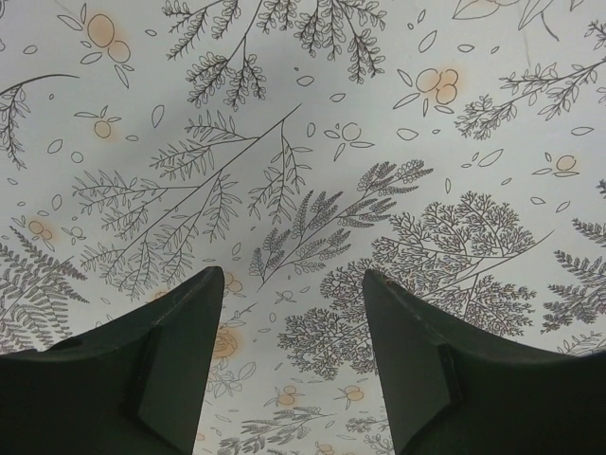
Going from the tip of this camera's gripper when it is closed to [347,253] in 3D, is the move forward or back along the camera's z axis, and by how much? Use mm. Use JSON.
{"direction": "forward", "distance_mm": 45}

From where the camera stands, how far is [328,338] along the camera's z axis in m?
0.23

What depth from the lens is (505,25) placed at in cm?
13.9

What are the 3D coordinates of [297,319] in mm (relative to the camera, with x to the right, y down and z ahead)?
(1, 53, 221)

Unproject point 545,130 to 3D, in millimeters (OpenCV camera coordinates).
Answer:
(106, -42, 155)

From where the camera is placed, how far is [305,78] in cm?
15.5

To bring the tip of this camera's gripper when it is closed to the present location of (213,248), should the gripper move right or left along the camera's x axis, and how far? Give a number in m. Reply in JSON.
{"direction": "left", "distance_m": 0.043}

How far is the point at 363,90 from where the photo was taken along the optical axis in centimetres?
15.5

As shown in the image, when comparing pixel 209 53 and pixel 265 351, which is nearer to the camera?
pixel 209 53

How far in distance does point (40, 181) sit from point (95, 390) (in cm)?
17.8

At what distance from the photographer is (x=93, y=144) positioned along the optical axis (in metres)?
0.18

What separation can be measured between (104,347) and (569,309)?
8.81 inches

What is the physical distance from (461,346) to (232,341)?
18.4cm

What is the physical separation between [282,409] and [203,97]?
214 mm

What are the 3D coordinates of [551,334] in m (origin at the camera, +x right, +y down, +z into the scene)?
(0.144, 0.058, 0.206)

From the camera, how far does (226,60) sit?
155 millimetres

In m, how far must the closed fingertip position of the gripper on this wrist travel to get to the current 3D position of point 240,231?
0.06

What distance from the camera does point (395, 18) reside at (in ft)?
0.46

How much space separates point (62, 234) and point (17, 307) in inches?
3.05

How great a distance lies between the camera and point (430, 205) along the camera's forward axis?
177 mm

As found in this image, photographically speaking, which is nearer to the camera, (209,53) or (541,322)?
(209,53)

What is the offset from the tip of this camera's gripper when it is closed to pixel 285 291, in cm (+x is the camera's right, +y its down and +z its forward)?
(-0.4, 1.6, 6.2)

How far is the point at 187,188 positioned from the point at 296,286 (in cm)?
7.9

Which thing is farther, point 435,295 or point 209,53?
point 435,295

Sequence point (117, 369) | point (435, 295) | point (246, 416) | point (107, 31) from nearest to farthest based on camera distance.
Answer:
point (117, 369)
point (107, 31)
point (435, 295)
point (246, 416)

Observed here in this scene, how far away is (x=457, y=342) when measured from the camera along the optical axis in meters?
0.07

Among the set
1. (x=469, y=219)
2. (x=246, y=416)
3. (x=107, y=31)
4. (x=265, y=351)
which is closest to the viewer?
(x=107, y=31)
